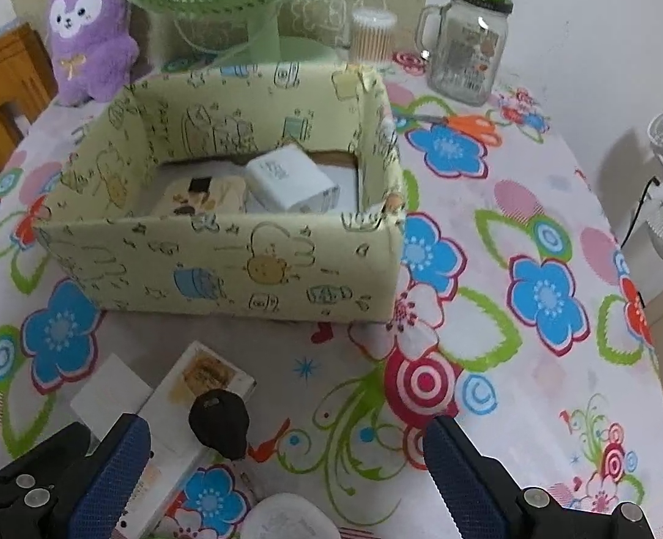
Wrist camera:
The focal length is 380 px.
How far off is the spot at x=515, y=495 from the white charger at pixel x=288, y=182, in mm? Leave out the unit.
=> 233
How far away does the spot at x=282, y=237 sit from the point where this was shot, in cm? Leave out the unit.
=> 16.2
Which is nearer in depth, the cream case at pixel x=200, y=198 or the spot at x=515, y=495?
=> spot at x=515, y=495
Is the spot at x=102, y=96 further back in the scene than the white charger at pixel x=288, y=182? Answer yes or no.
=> Yes
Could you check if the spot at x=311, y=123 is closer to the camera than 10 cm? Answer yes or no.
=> No
